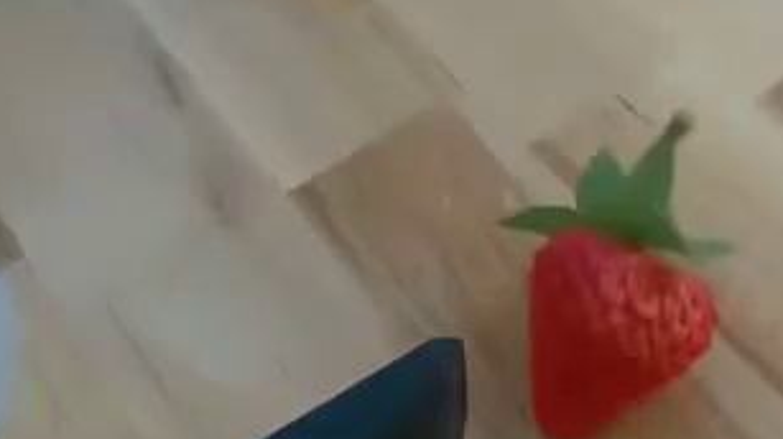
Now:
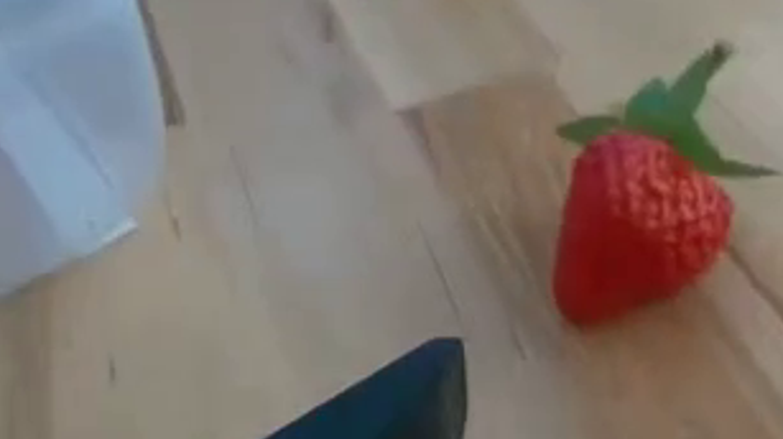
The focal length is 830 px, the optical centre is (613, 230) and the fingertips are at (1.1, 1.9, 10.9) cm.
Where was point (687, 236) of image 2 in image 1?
[681, 352]
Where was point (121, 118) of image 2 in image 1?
out of view
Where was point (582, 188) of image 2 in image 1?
[553, 309]
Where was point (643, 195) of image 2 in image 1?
[631, 322]
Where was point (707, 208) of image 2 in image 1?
[696, 316]
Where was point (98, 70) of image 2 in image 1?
out of view
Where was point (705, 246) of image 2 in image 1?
[698, 351]
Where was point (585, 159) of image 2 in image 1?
[547, 270]
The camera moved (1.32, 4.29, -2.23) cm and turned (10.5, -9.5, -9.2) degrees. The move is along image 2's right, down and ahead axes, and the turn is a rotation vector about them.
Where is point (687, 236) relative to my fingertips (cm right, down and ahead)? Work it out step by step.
Match in image 1: (681, 352)
Lens distortion: small
With the camera's turn undone = (681, 352) rotated by (-10.5, 9.5, 9.2) degrees = (794, 541)
Parallax in y = 541 − 236 = 305 px
Pixels from centre = 541 − 230 = 311 px
Depth = (focal length × move down − pixels from centre × move ahead) ÷ parallax = (830 × 4.29 − 311 × (-2.23)) ÷ 305 = (3560.7 − (-693.53)) ÷ 305 = 4254.23 ÷ 305 = 13.9 cm
Right of the camera = (x − centre x) × depth ÷ focal length = (687 − 613) × 13.9 ÷ 830 = 1.2 cm
Down from the camera = (y − centre y) × depth ÷ focal length = (236 − 230) × 13.9 ÷ 830 = 0.1 cm
Offset = (right, down, depth) − fingertips = (1.2, 0.1, 13.9) − (1.1, 1.9, 10.9) = (0.1, -1.8, 3.0) cm
Between the fingers? no
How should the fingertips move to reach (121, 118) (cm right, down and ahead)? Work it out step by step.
Match in image 1: out of view, so can't triangulate
Depth ≈ 14.5 cm
Right of the camera = (x − centre x) × depth ÷ focal length = (121 − 613) × 14.5 ÷ 830 = -8.6 cm
Down from the camera = (y − centre y) × depth ÷ focal length = (118 − 230) × 14.5 ÷ 830 = -2.0 cm
Offset = (right, down, depth) − fingertips = (-8.6, -2.0, 14.5) − (1.1, 1.9, 10.9) = (-9.7, -3.9, 3.6) cm
Between the fingers? no
